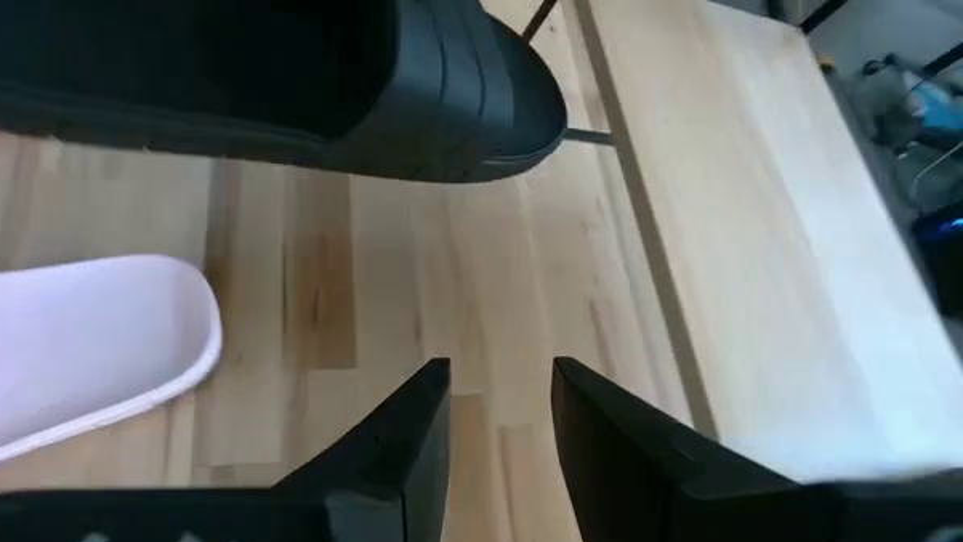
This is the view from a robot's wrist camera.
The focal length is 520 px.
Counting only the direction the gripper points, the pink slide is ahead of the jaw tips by 12.2 cm.
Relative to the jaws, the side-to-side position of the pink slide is 19.2 cm left.
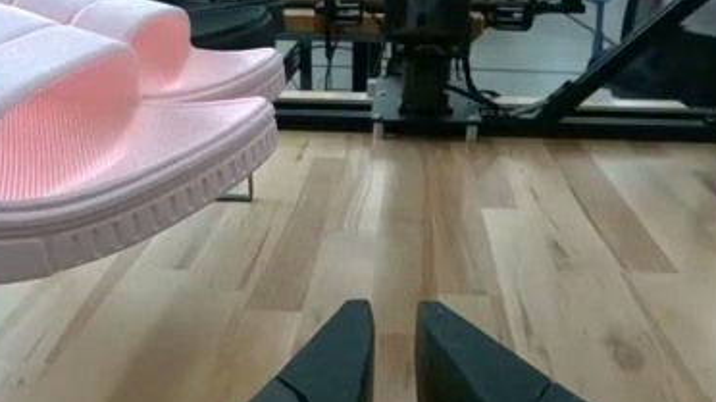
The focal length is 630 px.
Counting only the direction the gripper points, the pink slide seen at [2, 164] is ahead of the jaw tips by 5.5 cm.
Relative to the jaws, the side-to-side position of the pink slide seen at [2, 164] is 9.7 cm left.
